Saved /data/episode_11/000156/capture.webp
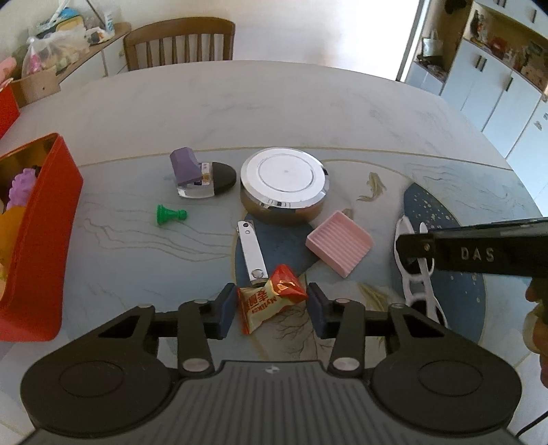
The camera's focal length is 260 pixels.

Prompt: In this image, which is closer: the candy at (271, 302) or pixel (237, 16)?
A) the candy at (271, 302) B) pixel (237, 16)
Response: A

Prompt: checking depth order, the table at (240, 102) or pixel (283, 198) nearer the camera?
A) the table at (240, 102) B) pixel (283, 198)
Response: B

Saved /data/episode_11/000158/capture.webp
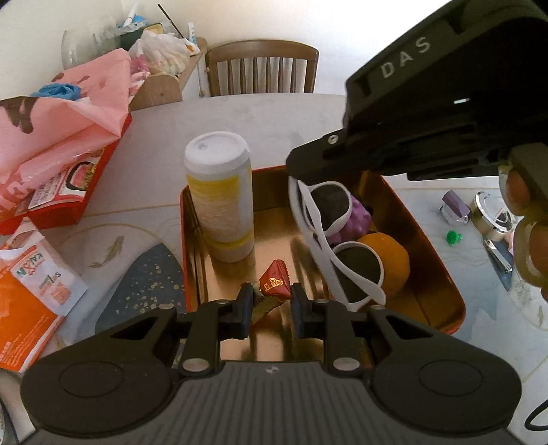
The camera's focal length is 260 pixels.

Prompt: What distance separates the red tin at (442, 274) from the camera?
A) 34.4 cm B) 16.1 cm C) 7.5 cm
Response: B

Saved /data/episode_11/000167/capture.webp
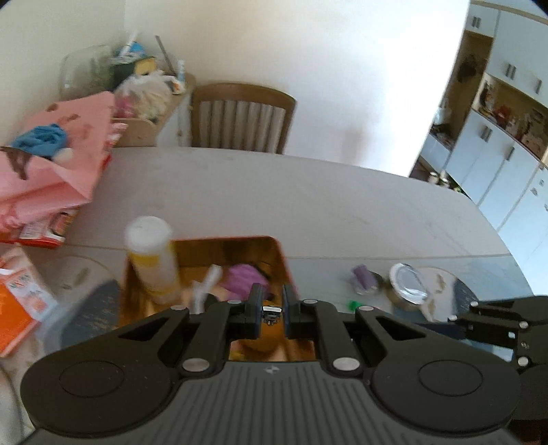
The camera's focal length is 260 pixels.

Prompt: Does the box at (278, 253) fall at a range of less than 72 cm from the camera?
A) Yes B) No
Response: A

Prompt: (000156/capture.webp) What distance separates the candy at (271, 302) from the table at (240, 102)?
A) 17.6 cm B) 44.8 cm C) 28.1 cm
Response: C

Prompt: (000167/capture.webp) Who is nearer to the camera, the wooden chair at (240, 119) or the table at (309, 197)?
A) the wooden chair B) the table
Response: B

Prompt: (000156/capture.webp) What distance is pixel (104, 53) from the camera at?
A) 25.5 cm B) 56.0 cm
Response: B

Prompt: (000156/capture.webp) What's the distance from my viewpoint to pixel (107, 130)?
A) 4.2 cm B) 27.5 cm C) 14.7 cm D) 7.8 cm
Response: B

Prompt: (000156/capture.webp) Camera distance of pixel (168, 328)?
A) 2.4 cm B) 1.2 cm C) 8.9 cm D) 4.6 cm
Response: C

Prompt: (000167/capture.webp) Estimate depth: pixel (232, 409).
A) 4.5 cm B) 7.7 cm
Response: A

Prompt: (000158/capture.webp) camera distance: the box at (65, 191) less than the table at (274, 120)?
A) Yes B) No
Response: A

